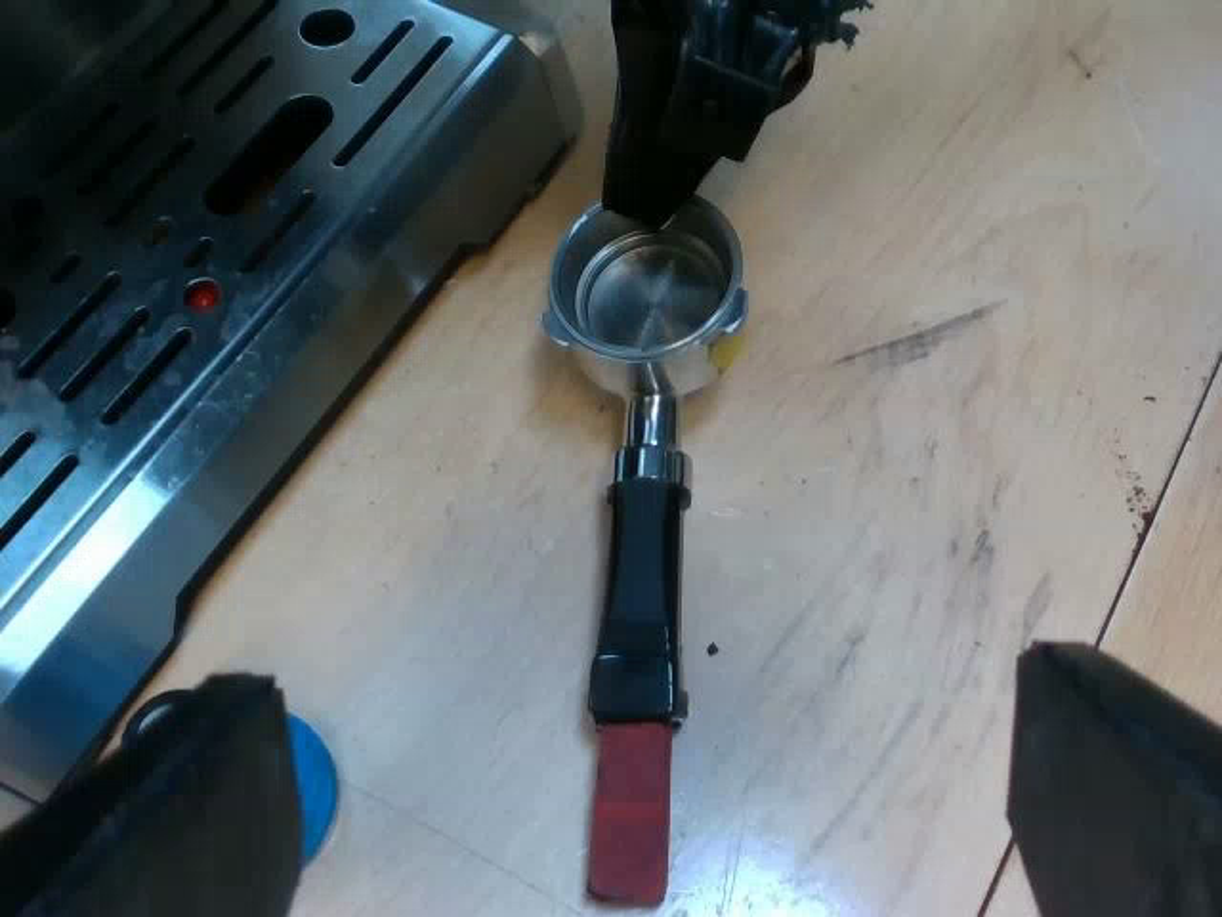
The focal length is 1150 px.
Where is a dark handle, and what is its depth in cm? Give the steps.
Location: (634, 673)
Opposite edges: (638, 721), (640, 478)
Apparent size = √((640 − 638)² + (721 − 478)²) = 243 px
Real size ≈ 7.5 cm
Distance from the camera = focal length × real size / apparent size = 1150 × 7.5 / 243 = 35.5 cm
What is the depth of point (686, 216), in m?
0.372
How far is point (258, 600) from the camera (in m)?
0.362
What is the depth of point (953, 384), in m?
0.403
